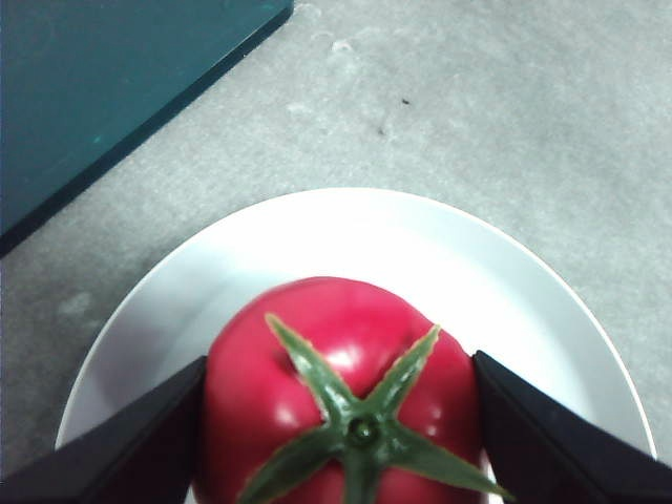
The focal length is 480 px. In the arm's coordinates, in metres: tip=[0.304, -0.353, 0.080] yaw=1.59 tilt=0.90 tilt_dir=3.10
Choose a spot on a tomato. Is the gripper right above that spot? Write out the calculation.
Tomato: pixel (336, 357)
Spot straight below the gripper: (347, 367)
Gap right in the image ≈ -0.003 m
Gap up in the image ≈ -0.001 m
Image right, in the arm's axes = (cos(yaw), sin(yaw)) = (cos(1.59), sin(1.59)) = (-0.019, 1.000)
Image up, in the arm's axes = (-sin(yaw), cos(yaw)) = (-1.000, -0.019)
Move = gap right × image right + gap up × image up = -0.003 × (-0.019, 1.000) + (-0.001) × (-1.000, -0.019) = (0.001, -0.003) m
New position = tip + move = (0.304, -0.353) + (0.001, -0.003) = (0.305, -0.356) m
Length of the move = √(0.001² + (-0.003)²) = 0.003 m
Lined up (within 0.02 m)? 0.003 < 0.02, so yes
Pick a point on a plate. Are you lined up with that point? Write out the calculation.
Plate: pixel (419, 240)
Spot straight below the gripper: (347, 367)
Gap right in the image ≈ 0.034 m
Gap up in the image ≈ 0.067 m
Image right, in the arm's axes = (cos(yaw), sin(yaw)) = (cos(1.59), sin(1.59)) = (-0.019, 1.000)
Image up, in the arm's axes = (-sin(yaw), cos(yaw)) = (-1.000, -0.019)
Move = gap right × image right + gap up × image up = 0.034 × (-0.019, 1.000) + 0.067 × (-1.000, -0.019) = (-0.068, 0.033) m
New position = tip + move = (0.304, -0.353) + (-0.068, 0.033) = (0.236, -0.320) m
Length of the move = √((-0.068)² + 0.033²) = 0.076 m
Lined up (within 0.02 m)? 0.076 ≥ 0.02, so no
